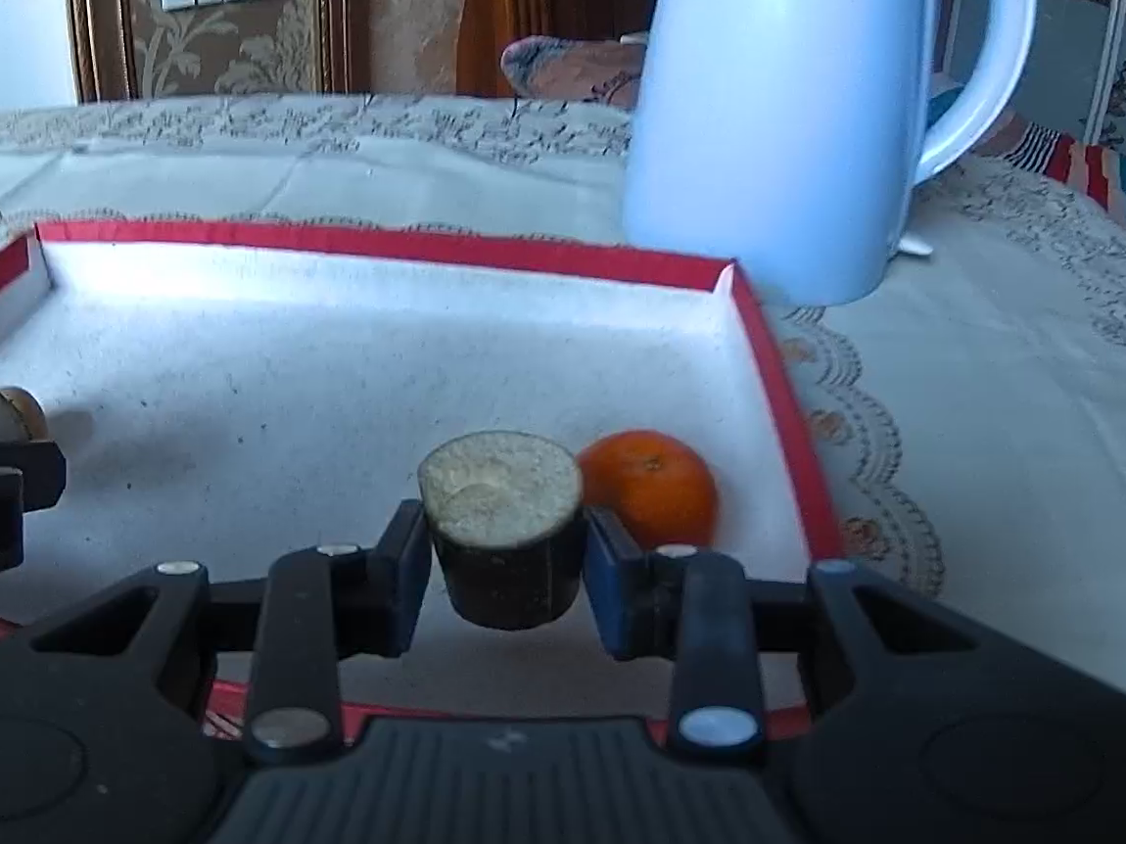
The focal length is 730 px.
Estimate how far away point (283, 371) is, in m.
0.261
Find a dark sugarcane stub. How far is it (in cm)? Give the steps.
Location: (502, 497)
Endpoints: (491, 431), (524, 627)
Size in the image = √((524 − 491)² + (627 − 431)²) = 199 px
Real size ≈ 3.9 cm
Distance from the camera = focal length × real size / size in the image = 730 × 3.9 / 199 = 14.3 cm
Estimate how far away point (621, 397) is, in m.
0.256
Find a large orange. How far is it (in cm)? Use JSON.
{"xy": [643, 475], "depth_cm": 17.8}
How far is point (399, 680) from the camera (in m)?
0.162
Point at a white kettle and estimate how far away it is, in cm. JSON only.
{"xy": [779, 144], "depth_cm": 30.4}
